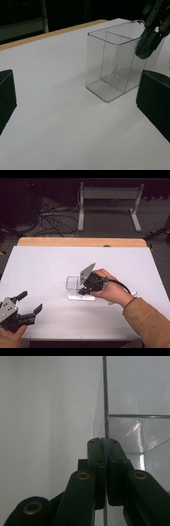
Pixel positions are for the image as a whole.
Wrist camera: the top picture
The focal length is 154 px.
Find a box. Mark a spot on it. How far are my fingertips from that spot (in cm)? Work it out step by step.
Where the fingertips would meet: at (72, 78), depth ≈ 10.8 cm
Box: at (113, 64), depth ≈ 22.5 cm
Ahead = object depth - fingertip depth = 22.5 - 10.8 = 11.7 cm
Right of the fingertips ≈ 6.5 cm
Down from the fingertips ≈ -2.6 cm
Total distance = sqrt(ahead^2 + right^2 + down^2) = sqrt(11.7^2 + 6.5^2 + (-2.6)^2) = 13.6 cm
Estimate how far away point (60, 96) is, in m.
0.280
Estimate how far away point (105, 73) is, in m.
0.245
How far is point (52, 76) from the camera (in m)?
0.335
